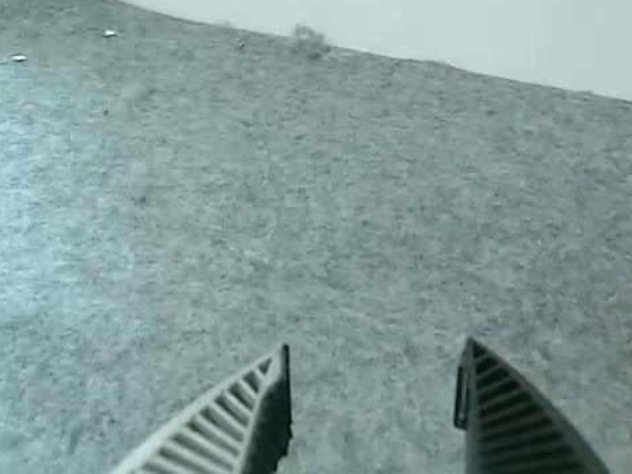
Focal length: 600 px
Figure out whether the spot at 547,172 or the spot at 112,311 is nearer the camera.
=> I'd say the spot at 112,311.
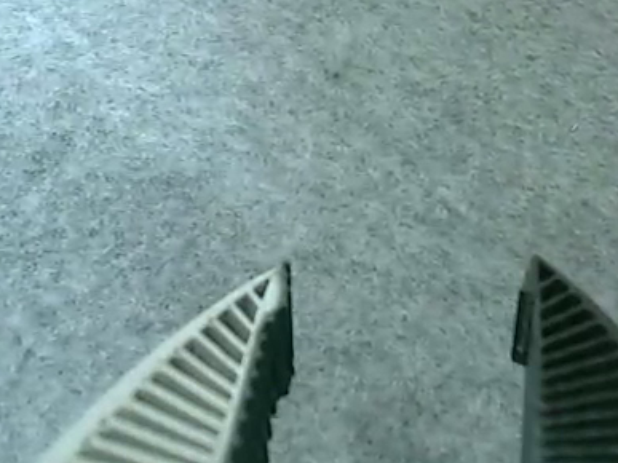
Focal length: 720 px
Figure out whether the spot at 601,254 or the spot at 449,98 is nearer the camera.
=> I'd say the spot at 601,254.
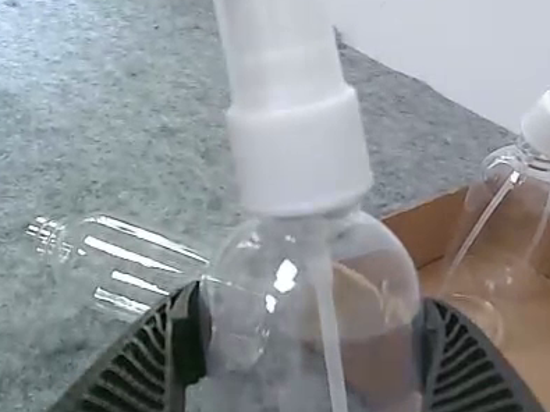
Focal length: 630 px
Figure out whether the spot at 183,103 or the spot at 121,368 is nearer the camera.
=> I'd say the spot at 121,368.
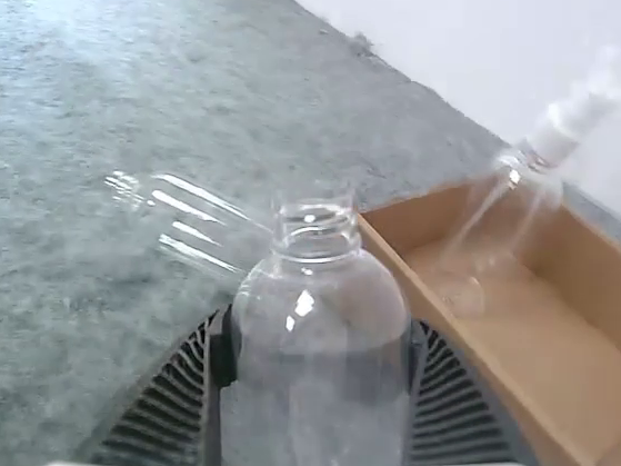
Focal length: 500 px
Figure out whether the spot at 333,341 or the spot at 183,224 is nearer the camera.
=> I'd say the spot at 333,341.
